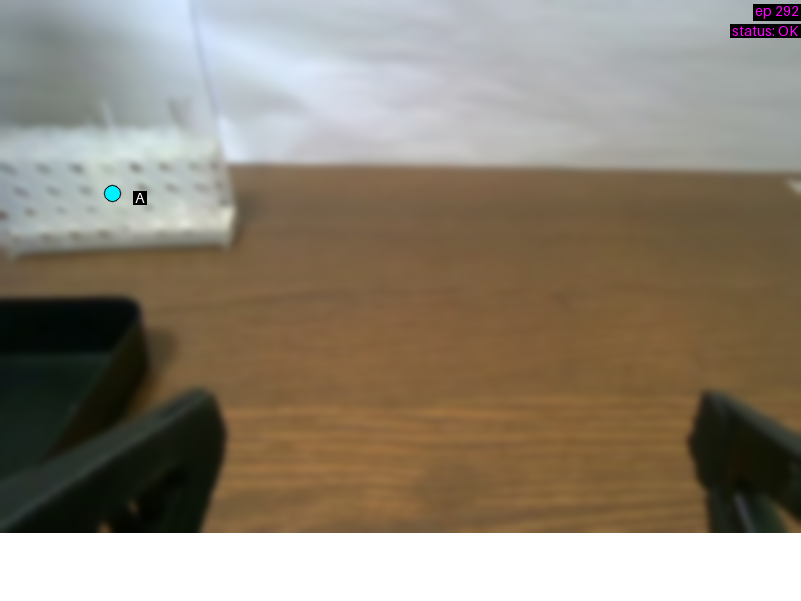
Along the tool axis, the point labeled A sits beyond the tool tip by 28.0 centimeters.
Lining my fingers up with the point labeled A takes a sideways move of 30.5 centimeters left.
